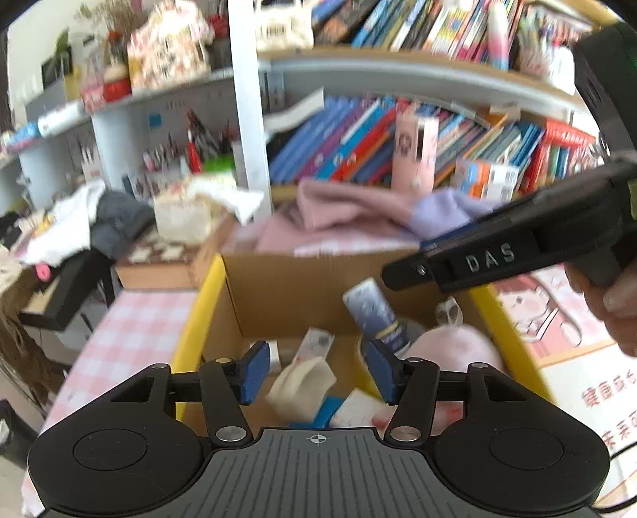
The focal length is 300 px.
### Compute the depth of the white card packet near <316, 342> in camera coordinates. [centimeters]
30.4 centimeters

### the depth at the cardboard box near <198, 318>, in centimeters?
20.6 centimeters

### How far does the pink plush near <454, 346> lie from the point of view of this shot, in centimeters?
16.3 centimeters

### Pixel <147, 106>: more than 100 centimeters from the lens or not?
No

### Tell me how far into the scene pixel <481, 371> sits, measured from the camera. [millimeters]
83 millimeters

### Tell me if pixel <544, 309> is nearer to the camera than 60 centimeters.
Yes

